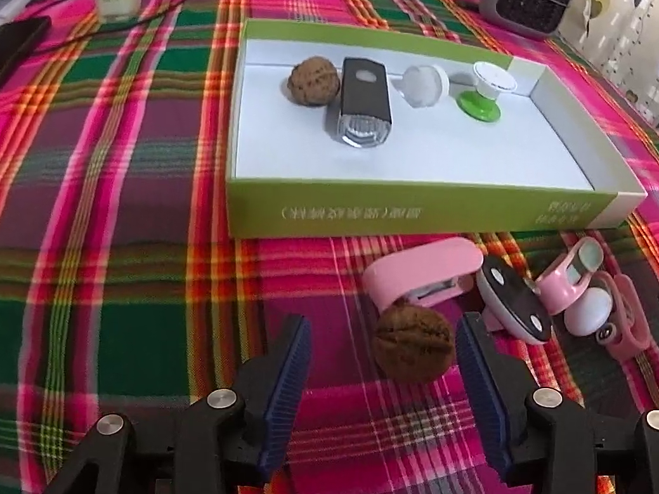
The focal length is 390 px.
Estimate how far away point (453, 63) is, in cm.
27.1
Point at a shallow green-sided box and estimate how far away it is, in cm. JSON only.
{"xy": [420, 210], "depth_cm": 16.6}
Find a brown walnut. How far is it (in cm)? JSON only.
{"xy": [314, 81], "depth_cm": 20.3}
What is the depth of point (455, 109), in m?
0.263
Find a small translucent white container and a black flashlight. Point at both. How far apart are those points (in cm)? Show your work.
Small translucent white container: pixel (425, 86), depth: about 23.7 cm
Black flashlight: pixel (362, 103), depth: about 20.0 cm
Difference in the image plane: about 4.5 cm
Depth difference = 23.7 - 20.0 = 3.7 cm
Straight-line distance = sqrt(difference in the image plane^2 + depth difference^2) = sqrt(4.5^2 + 3.7^2) = 5.8 cm
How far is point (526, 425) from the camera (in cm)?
6.7
